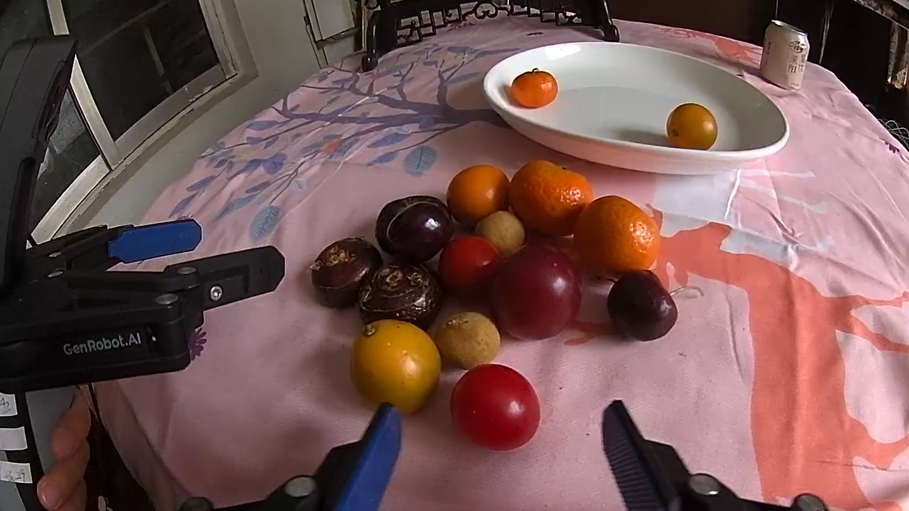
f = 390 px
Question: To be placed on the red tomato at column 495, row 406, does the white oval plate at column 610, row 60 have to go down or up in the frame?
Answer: down

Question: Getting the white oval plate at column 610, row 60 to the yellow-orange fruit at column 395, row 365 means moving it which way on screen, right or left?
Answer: left

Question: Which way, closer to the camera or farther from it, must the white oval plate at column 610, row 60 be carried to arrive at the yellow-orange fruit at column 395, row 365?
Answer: closer

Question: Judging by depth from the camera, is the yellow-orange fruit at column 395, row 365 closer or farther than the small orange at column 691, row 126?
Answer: closer

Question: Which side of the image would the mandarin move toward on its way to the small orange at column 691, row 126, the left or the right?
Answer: right

